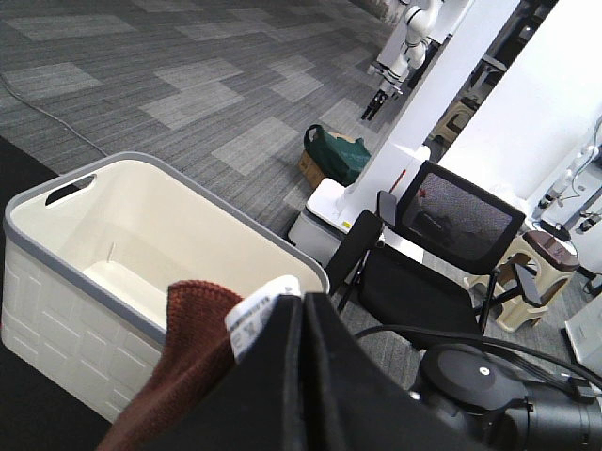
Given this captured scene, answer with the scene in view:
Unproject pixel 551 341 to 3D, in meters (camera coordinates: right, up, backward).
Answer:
(1.486, -0.807, -2.759)

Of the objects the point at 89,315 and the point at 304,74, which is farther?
the point at 304,74

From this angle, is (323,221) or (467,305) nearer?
(467,305)

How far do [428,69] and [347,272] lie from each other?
94.2 centimetres

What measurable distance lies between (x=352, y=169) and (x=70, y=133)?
145.3cm

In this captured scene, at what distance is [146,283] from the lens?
768mm

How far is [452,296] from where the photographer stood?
66.95 inches

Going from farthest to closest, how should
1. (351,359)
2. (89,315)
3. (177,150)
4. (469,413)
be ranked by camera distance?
(177,150) > (89,315) > (469,413) > (351,359)

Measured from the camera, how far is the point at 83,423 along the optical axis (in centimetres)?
56.8

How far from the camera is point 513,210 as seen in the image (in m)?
1.719

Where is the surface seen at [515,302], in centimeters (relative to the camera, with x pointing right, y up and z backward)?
(119.7, -53.9, -258.5)

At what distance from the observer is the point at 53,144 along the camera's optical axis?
2.140 meters

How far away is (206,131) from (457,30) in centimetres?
160.6

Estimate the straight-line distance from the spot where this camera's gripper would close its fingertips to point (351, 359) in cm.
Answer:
3.8

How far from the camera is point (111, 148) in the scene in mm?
2300

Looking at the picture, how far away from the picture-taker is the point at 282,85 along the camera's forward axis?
4109mm

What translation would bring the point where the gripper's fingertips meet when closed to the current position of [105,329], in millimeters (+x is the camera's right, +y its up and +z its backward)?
(-208, -103, -384)

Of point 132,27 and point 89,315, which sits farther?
point 132,27

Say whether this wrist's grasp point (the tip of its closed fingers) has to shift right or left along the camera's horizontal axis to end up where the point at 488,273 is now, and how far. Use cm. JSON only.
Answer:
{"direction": "right", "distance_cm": 70.3}

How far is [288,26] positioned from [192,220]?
5568 mm

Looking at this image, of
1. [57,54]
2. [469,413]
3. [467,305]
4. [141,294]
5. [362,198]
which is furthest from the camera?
[57,54]

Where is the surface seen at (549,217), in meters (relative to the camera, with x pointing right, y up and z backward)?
(1.856, -0.095, -3.469)

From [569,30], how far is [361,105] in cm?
196.0

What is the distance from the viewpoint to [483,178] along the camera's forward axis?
140.09 inches

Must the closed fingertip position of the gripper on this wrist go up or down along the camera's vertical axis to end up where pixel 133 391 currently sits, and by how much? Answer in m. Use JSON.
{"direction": "down", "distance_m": 0.182}

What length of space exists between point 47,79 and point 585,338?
3321 mm

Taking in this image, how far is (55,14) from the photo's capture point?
321.5 cm
